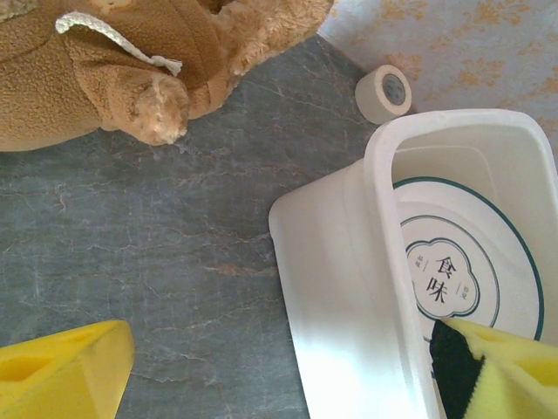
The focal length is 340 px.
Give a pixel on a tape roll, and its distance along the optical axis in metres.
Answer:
[384,92], 0.428 metres

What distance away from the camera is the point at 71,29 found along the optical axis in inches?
8.05

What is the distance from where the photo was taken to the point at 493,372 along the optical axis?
2.62 inches

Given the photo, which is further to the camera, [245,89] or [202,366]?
[245,89]

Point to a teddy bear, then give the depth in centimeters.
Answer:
(105, 70), 20.6 centimeters

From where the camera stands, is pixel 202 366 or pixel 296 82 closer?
pixel 202 366

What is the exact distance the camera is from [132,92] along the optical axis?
193 mm

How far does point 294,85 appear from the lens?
1.316 ft

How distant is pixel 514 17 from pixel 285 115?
254 millimetres

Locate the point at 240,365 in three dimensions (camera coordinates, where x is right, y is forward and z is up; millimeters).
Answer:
(-33, 326, -148)

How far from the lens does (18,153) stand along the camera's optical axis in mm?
261

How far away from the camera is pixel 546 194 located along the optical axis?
308 mm

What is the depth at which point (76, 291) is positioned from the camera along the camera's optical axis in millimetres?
268

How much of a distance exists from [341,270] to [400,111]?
27.1 cm

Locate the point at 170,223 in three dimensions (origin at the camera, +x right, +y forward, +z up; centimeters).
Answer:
(-9.5, 31.1, -1.2)

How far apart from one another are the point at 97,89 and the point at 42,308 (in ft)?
0.55

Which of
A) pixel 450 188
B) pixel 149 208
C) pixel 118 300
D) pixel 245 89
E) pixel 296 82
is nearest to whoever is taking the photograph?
pixel 118 300

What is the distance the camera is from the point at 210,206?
1.089 feet

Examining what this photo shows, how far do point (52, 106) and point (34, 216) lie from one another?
0.10m
